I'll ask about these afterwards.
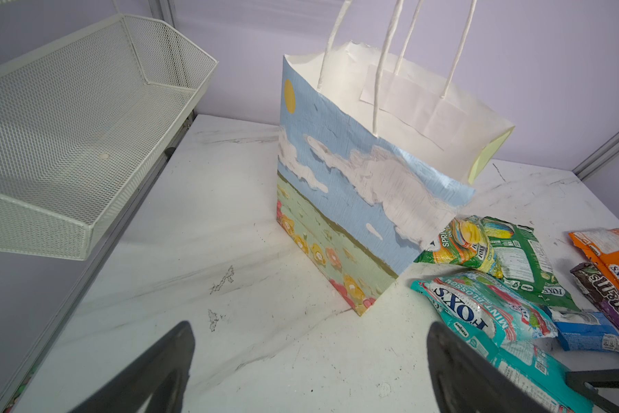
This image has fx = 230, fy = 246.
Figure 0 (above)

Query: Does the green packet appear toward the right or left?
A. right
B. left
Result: A
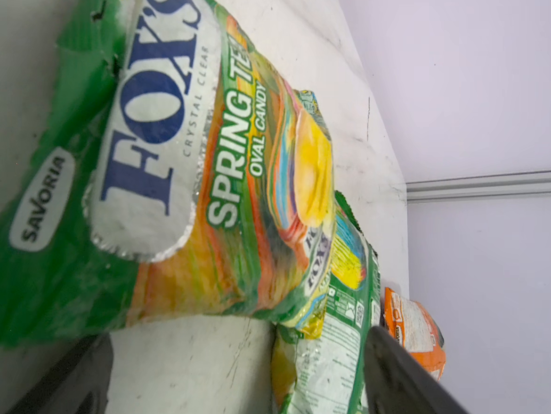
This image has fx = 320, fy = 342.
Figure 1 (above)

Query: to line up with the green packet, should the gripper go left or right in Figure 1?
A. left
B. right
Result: A
